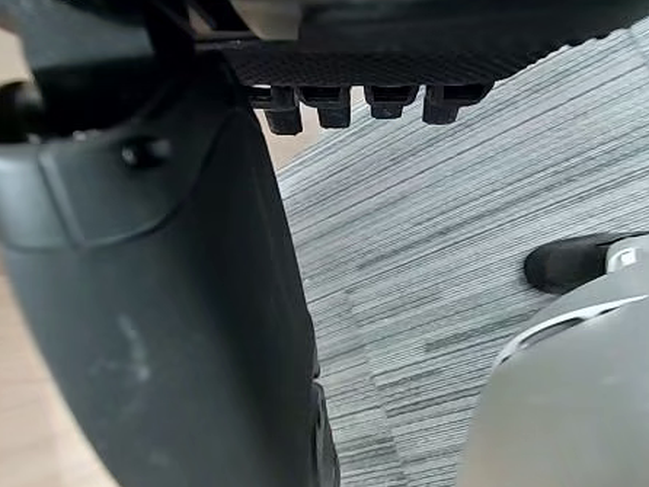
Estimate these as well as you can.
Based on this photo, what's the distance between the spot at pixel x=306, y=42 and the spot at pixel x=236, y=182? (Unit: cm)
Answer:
2.2 cm
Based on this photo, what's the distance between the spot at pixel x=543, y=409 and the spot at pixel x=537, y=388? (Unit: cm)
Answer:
0.9 cm
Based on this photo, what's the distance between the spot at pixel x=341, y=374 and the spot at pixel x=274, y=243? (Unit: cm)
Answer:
64.8 cm
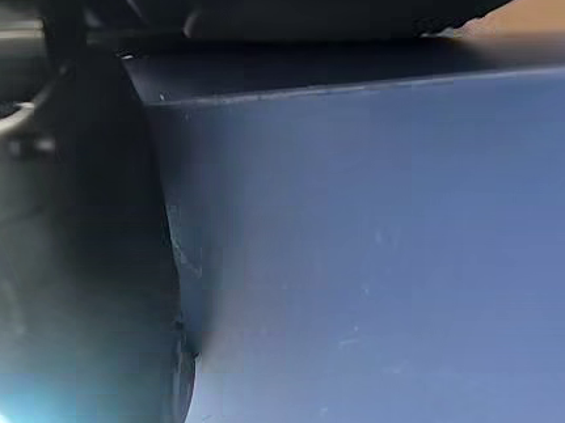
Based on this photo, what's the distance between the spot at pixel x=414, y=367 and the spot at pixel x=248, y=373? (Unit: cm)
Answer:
4.3 cm
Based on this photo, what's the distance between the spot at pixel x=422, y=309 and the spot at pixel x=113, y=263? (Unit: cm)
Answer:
7.2 cm
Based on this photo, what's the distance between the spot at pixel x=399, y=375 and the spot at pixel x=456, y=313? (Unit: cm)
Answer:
2.3 cm
